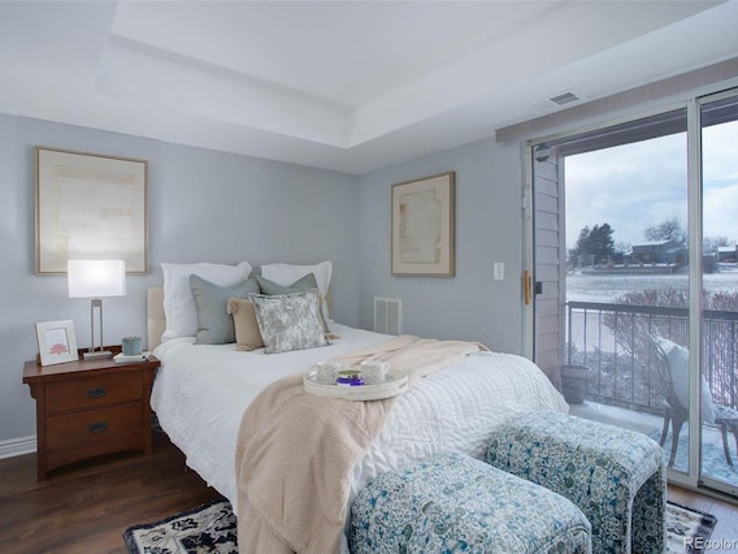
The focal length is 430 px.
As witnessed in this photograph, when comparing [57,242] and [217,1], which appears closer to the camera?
[217,1]

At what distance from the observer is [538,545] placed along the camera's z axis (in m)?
1.21

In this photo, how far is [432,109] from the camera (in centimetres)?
280

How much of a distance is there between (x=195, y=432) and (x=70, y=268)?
4.49ft

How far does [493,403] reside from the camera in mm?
1992

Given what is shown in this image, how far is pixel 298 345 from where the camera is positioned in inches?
106

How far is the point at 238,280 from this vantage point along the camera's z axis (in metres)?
3.32

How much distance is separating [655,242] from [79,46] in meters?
3.15

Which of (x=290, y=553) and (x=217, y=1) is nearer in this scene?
(x=290, y=553)

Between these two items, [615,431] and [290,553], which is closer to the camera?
[290,553]

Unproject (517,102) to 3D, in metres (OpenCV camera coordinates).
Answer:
(0.88, -1.04, 2.60)

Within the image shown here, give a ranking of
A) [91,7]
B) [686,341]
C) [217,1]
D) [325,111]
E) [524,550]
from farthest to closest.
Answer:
[325,111] > [686,341] > [217,1] > [91,7] > [524,550]

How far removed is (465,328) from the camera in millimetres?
3442

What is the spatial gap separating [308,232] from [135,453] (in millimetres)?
2265

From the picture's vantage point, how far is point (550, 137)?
9.66 feet

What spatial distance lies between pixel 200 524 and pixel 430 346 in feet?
4.74

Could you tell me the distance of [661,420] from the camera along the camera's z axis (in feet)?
8.22

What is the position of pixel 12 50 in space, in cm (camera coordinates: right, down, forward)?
(-169, -107, 196)

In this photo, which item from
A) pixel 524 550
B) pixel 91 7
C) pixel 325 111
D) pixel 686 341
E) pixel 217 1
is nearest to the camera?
pixel 524 550

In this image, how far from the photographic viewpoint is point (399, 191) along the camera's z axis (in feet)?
12.9

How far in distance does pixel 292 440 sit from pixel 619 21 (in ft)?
7.41

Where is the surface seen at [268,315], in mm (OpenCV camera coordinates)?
(-637, 241, 2678)

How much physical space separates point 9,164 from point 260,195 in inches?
68.1
